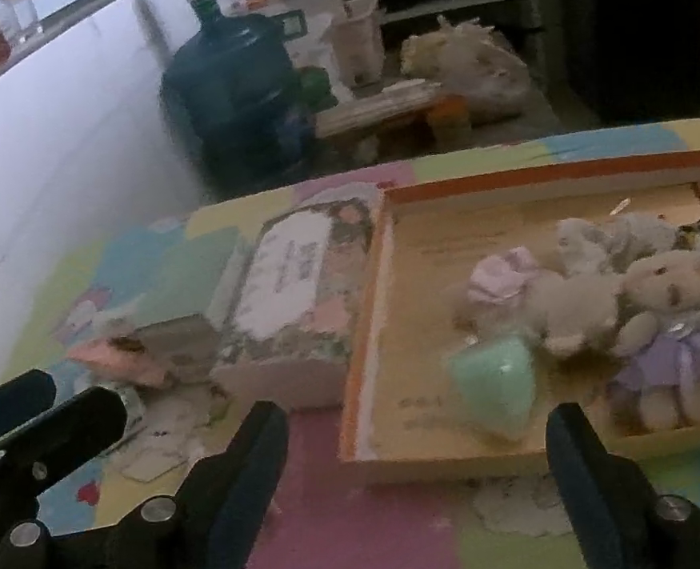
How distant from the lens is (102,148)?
0.746 m

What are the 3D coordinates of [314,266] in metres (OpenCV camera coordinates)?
(-0.022, -0.011, 0.304)

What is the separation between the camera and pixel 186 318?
302 millimetres

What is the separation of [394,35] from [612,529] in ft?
6.626

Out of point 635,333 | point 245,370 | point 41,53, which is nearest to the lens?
point 635,333

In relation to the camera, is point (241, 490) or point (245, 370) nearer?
point (241, 490)

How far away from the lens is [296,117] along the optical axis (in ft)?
3.360

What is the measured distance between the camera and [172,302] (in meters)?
0.318

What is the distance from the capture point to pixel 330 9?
118.2 cm

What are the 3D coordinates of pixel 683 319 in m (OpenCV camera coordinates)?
(0.161, 0.018, 0.200)

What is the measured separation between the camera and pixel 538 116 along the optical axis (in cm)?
99.2

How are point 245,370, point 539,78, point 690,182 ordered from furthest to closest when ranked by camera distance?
point 539,78 > point 690,182 > point 245,370

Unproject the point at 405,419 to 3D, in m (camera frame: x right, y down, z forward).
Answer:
(0.030, 0.077, 0.272)

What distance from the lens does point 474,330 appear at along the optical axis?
0.276m

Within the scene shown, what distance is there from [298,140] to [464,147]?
35.8 cm

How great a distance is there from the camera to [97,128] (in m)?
0.733

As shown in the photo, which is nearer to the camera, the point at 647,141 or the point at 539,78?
the point at 647,141

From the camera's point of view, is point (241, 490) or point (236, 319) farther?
point (236, 319)

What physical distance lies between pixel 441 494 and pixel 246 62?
91.3cm

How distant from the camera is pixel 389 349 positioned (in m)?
0.312

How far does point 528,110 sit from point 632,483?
1089 mm

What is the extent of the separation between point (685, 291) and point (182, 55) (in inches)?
40.02
